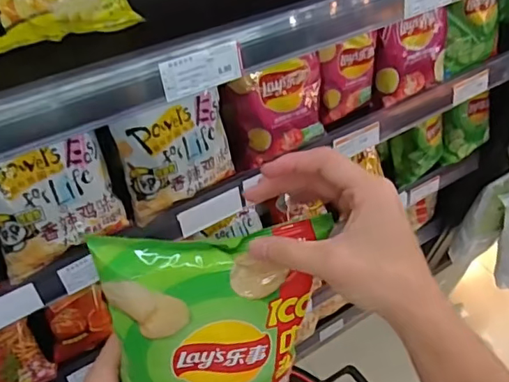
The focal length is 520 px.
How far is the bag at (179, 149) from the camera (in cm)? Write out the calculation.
Edges: (124, 173), (228, 141)
Actual span: about 13.8 cm
Span in pixels = sqrt((228 - 124)^2 + (173 - 141)^2) = 109 px
Distance from the camera = focal length * actual span / span in pixels = 520 * 13.8 / 109 = 65.8 cm
